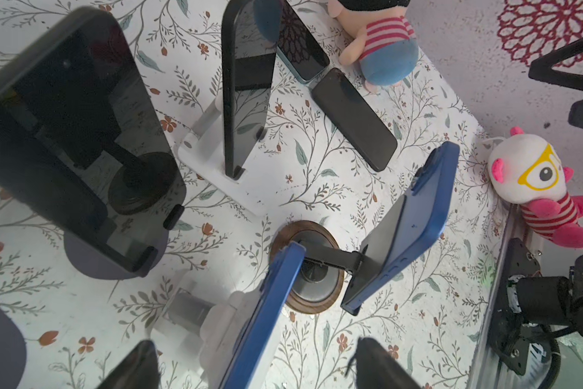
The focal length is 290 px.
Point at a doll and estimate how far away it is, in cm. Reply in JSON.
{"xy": [530, 176], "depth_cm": 46.5}
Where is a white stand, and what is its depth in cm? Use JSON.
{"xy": [201, 154], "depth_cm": 29.9}
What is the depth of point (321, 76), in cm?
41.9
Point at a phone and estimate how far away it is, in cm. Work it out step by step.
Location: (335, 95)
Edge pixels: (322, 78), (388, 161)
Size in the image = √((388 - 322)² + (161 - 78)²) = 106 px
Actual size ≈ 14.6 cm
Distance = focal length × actual size / size in the image = 290 × 14.6 / 106 = 39.9 cm
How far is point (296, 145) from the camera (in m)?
0.364
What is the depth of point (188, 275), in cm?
26.7
